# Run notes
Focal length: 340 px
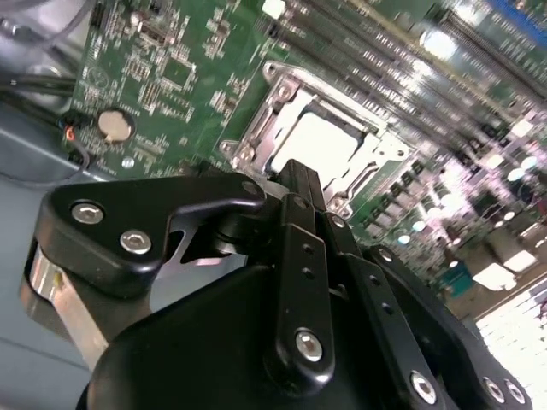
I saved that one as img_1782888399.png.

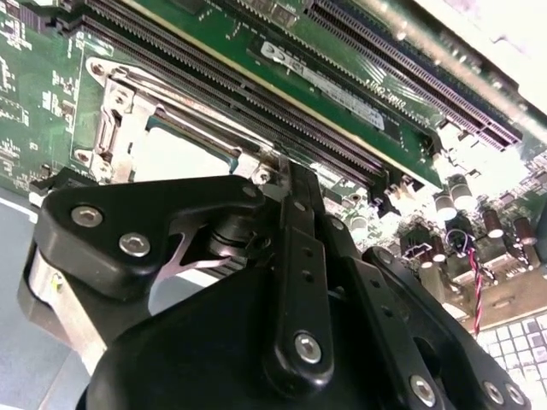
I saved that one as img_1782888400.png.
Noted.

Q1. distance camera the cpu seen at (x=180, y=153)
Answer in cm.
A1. The cpu seen at (x=180, y=153) sits 15.2 cm from the camera.

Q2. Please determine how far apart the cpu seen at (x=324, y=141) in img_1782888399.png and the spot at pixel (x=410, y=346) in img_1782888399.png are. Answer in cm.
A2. The distance separating the cpu seen at (x=324, y=141) in img_1782888399.png and the spot at pixel (x=410, y=346) in img_1782888399.png is roughly 14.5 cm.

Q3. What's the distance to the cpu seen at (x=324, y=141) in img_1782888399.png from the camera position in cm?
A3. The camera sees the cpu seen at (x=324, y=141) in img_1782888399.png at a depth of 20.2 cm.

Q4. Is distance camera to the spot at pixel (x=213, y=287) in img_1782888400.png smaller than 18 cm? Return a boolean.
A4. True

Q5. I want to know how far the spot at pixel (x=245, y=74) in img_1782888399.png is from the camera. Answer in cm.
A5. Seen from the camera, the spot at pixel (x=245, y=74) in img_1782888399.png lies at a depth of 19.1 cm.

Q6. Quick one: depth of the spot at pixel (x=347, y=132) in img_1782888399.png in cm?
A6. Seen from the camera, the spot at pixel (x=347, y=132) in img_1782888399.png lies at a depth of 20.2 cm.

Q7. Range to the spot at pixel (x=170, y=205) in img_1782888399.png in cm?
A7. The distance from the camera to the spot at pixel (x=170, y=205) in img_1782888399.png is 8.7 cm.

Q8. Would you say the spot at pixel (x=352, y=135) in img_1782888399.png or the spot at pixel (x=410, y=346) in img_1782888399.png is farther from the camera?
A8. Comparing the spot at pixel (x=410, y=346) in img_1782888399.png and the spot at pixel (x=352, y=135) in img_1782888399.png, the more distant object is the spot at pixel (x=352, y=135) in img_1782888399.png.

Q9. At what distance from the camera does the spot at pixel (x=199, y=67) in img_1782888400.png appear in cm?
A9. Seen from the camera, the spot at pixel (x=199, y=67) in img_1782888400.png lies at a depth of 12.5 cm.

